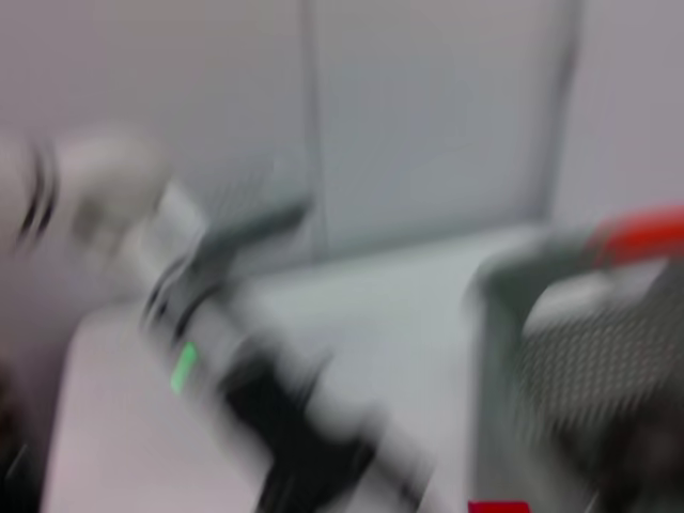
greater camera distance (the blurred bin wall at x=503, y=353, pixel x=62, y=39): pixel x=62, y=39
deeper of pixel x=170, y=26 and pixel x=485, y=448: pixel x=170, y=26
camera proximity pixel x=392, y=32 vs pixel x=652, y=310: pixel x=652, y=310
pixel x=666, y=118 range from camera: 66.2 centimeters
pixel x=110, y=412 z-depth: 60.6 centimeters
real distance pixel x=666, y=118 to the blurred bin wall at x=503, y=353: 40.0 centimeters
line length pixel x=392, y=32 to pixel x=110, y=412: 48.6 centimeters
